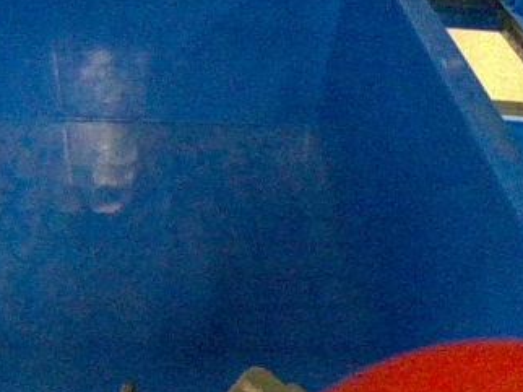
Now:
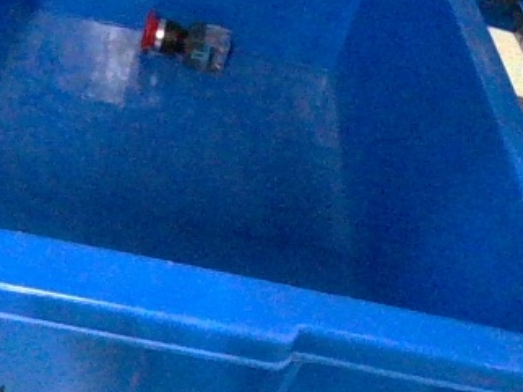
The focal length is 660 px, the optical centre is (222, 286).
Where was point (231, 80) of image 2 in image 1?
[205, 158]
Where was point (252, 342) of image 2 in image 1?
out of view
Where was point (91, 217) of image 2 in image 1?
[71, 360]
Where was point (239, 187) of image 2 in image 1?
[233, 287]
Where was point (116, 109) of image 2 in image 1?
[84, 219]
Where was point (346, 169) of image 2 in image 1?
[349, 242]
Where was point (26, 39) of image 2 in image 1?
out of view
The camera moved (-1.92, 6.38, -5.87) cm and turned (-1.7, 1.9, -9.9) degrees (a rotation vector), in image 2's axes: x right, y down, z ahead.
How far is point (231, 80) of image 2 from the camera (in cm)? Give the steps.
Same point in image 1: (205, 158)
Lens distortion: small
Corrected for the turn = (205, 158) rotated by (1.7, -1.9, 9.9) degrees = (207, 135)
Disparity in y = 135 - 80 = 55 px
Pixels from centre = 135 - 286 = -151 px
Depth = (focal length * move down - pixels from centre * move ahead) / disparity = (660 * 6.38 - (-151) * (-5.87)) / 55 = (4210.8 - 886.37) / 55 = 3324.43 / 55 = 60.4 cm
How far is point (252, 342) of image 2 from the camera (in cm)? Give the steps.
Same point in image 1: out of view, so can't triangulate
Estimated depth ~ 19.9 cm
